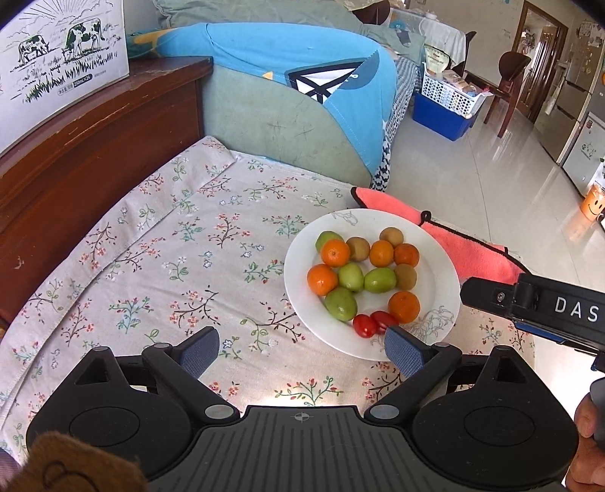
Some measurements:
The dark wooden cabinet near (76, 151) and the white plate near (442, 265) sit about 0.455m from each other.
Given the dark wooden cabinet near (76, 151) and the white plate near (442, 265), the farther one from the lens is the white plate.
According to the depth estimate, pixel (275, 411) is 0.061m from the camera.
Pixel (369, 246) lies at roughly 0.314m from the camera.
